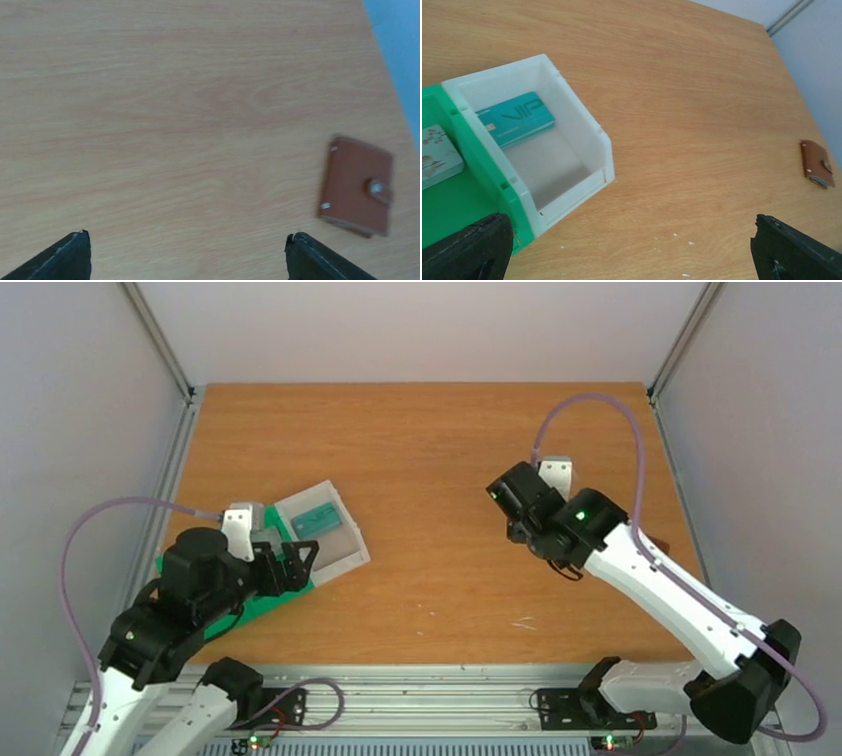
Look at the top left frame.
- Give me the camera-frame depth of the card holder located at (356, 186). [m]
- 0.336 metres
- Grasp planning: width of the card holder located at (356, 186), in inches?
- 3.2 inches
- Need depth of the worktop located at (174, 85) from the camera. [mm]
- 355 millimetres
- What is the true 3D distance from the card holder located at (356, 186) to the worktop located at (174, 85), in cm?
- 25.1 centimetres
